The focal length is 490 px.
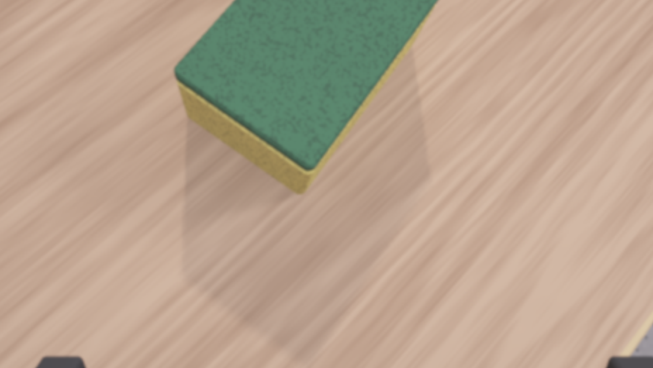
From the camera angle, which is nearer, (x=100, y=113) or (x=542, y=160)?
(x=100, y=113)

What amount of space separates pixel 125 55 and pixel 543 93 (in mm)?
200

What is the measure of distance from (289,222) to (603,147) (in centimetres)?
15.8

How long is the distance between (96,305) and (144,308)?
0.019 metres

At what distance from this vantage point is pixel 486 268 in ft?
0.715

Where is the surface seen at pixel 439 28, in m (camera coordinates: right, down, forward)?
(0.056, -0.077, 0.249)

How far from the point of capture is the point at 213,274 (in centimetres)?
19.9

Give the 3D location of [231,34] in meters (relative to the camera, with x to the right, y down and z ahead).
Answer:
(-0.036, -0.056, 0.185)

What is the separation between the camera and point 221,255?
0.662 feet

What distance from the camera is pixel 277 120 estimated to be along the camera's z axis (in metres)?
0.178

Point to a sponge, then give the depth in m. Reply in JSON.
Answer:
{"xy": [304, 57], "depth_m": 0.187}

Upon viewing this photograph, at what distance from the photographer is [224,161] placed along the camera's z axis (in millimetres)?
213

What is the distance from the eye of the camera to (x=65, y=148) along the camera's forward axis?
204mm

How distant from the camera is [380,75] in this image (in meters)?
0.190

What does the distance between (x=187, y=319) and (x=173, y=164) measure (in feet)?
0.216

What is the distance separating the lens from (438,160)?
229 mm
